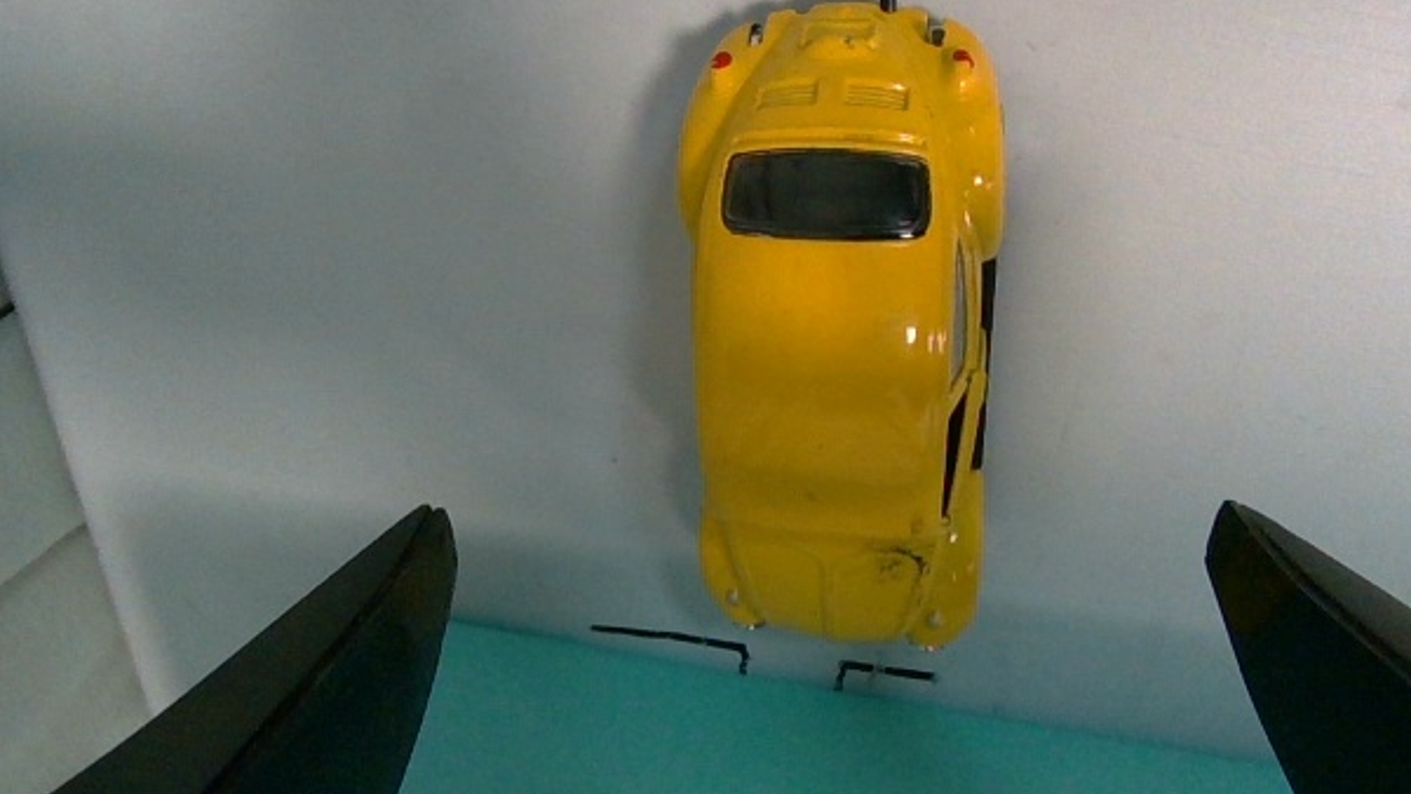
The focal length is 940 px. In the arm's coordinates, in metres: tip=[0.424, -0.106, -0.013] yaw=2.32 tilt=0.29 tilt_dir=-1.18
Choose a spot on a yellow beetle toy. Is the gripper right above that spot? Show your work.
Yellow beetle toy: pixel (848, 330)
Where the gripper would land: (838, 438)
Gap right in the image ≈ -0.001 m
Gap up in the image ≈ 0.014 m
Image right, in the arm's axes = (cos(yaw), sin(yaw)) = (cos(2.32), sin(2.32)) = (-0.681, 0.732)
Image up, in the arm's axes = (-sin(yaw), cos(yaw)) = (-0.732, -0.681)
Move = gap right * image right + gap up * image up = -0.001 * (-0.681, 0.732) + 0.014 * (-0.732, -0.681) = (-0.010, -0.010) m
New position = tip + move = (0.424, -0.106) + (-0.010, -0.010) = (0.414, -0.116) m
Length of the move = sqrt((-0.010)^2 + (-0.010)^2) = 0.014 m
Lined up (within 0.02 m)? 0.014 < 0.02, so yes
